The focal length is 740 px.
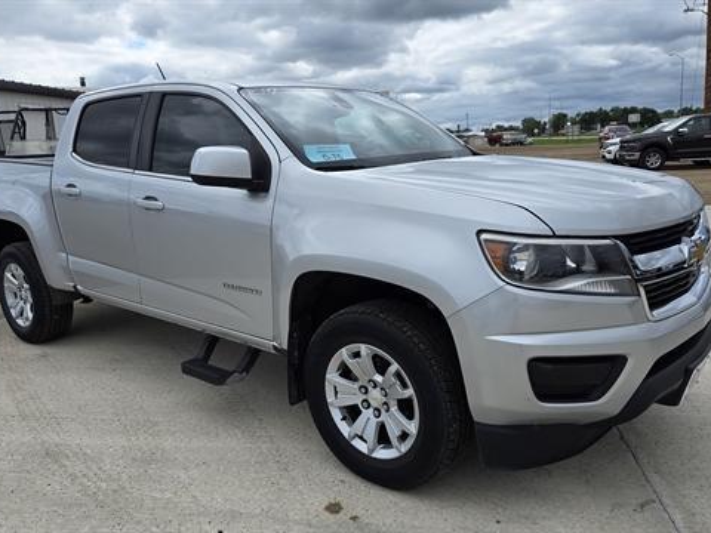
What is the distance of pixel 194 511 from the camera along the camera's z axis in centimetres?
314

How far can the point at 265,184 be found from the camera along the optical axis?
3458 millimetres

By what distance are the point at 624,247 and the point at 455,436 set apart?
3.18ft

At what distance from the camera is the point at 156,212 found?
13.2 feet

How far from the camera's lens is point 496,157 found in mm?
4188

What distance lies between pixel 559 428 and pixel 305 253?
1.27 metres

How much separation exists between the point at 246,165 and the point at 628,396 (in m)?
1.88

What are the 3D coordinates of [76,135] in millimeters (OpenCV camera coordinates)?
(-1843, -865, 4829)

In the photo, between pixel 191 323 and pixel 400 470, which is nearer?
pixel 400 470

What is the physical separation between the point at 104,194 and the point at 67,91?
931 inches

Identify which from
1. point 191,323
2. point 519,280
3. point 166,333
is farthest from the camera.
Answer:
point 166,333

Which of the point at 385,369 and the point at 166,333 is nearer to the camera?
the point at 385,369

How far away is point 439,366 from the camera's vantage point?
2907 mm

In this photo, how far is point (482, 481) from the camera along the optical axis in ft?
11.0

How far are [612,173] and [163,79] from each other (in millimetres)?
2562

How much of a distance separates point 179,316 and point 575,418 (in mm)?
2252

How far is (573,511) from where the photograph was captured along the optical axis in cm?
310

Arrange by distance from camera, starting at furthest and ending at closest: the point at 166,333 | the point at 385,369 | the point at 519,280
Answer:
the point at 166,333
the point at 385,369
the point at 519,280

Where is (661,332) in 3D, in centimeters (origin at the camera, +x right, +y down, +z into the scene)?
(116, 25, 283)

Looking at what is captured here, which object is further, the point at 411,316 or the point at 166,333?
the point at 166,333

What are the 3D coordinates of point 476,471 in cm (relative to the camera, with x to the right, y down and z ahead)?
(56, 95, 344)

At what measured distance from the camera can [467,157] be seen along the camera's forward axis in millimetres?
4160

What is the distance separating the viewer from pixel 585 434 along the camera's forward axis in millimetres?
2823
